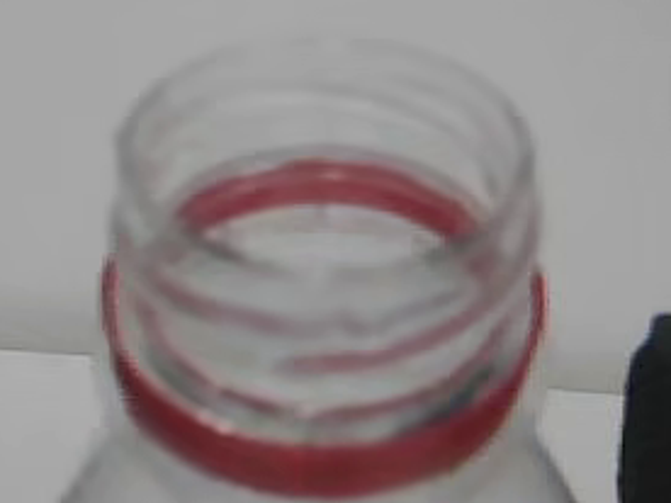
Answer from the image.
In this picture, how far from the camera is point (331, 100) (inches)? 13.3 in.
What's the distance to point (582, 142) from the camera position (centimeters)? 34.1 cm.
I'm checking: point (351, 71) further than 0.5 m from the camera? No.
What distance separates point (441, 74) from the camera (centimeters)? 32.8 cm.
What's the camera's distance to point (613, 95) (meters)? 0.330 m.
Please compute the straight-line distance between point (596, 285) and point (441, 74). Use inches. 3.5 in.
